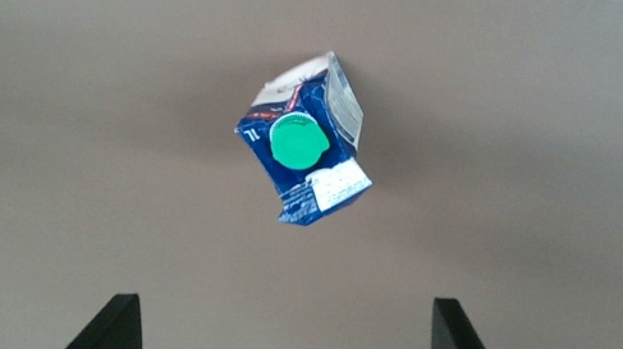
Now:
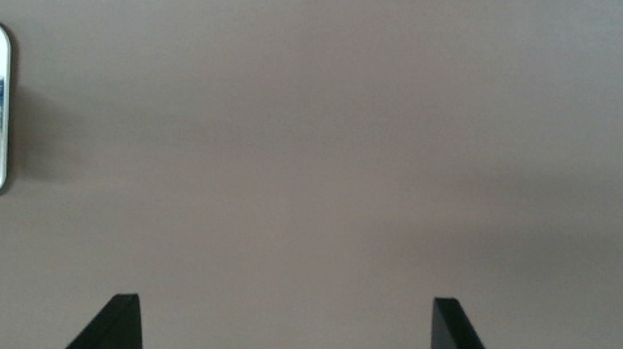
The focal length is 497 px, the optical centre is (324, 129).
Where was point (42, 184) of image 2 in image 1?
out of view
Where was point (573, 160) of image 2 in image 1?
[571, 225]
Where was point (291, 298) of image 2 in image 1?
[229, 328]
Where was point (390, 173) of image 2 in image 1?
[360, 210]
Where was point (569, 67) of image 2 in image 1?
[586, 120]
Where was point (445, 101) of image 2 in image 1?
[436, 139]
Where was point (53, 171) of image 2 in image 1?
out of view
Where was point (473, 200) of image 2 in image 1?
[450, 252]
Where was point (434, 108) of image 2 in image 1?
[422, 144]
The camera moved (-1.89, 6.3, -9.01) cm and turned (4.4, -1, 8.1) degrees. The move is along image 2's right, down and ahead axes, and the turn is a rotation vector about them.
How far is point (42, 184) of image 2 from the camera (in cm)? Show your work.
Match in image 1: out of view, so can't triangulate
Depth ≈ 60.7 cm
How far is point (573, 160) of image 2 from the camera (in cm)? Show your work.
Match in image 1: (571, 225)
Lens distortion: small
Corrected for the turn = (571, 225) rotated by (-4.4, 1, -8.1) degrees = (600, 229)
Shift in y = 229 - 160 = 69 px
Pixels from centre = 229 - 129 = 100 px
Depth = (focal length × move down - pixels from centre × move ahead) / shift = (497 × 6.3 - 100 × (-9.01)) / 69 = (3131.1 - (-901)) / 69 = 4032.1 / 69 = 58.4 cm
